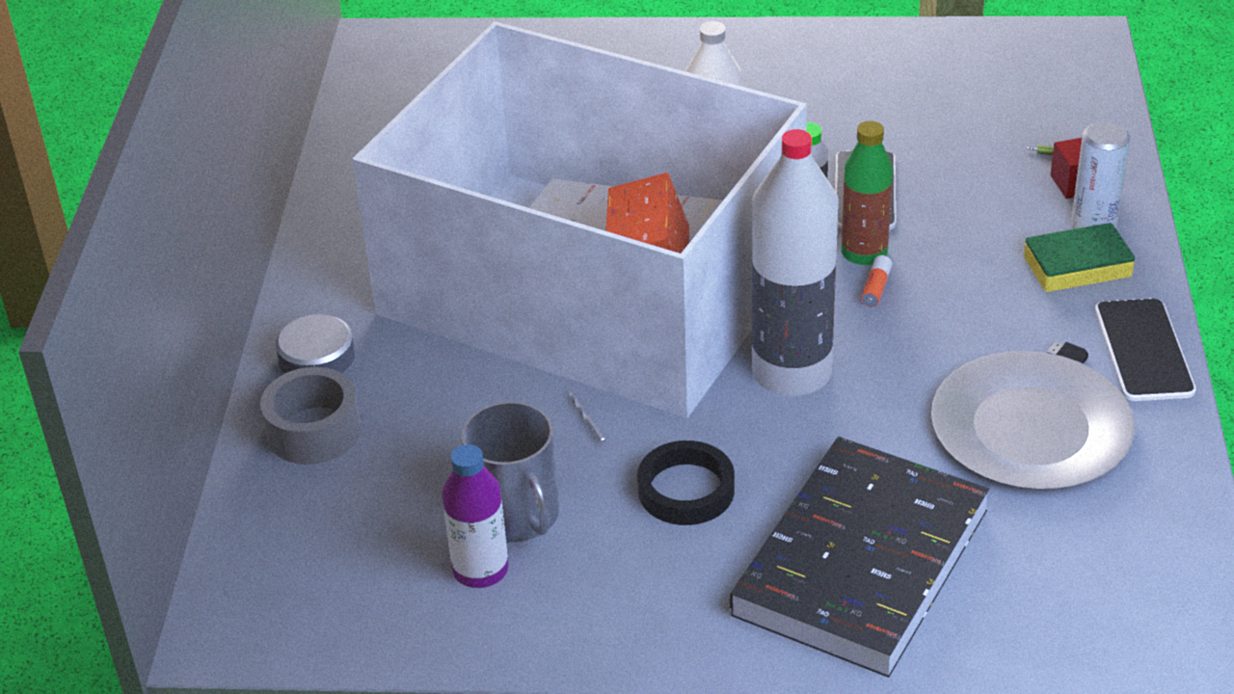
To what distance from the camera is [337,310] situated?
2399mm

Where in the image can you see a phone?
(1144, 350)

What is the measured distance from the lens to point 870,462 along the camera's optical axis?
2.13 m

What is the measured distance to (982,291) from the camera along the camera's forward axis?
2.38 metres

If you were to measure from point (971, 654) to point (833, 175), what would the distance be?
76.7 centimetres

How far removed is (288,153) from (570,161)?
353 mm

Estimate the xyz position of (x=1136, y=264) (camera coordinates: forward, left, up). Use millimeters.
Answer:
(2404, -599, 95)

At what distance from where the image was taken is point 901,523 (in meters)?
2.07

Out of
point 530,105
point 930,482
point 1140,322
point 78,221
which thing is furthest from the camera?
point 530,105

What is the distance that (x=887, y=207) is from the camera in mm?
2380

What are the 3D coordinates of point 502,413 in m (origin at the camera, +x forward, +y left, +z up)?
(2.114, 0.116, -0.068)

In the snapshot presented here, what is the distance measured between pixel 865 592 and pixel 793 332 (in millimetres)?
325

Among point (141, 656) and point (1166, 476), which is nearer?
point (141, 656)

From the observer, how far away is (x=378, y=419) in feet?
7.41

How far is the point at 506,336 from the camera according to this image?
2303 millimetres

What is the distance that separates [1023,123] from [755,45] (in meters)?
0.38

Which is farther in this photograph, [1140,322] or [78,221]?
[1140,322]

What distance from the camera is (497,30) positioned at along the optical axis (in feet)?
8.00
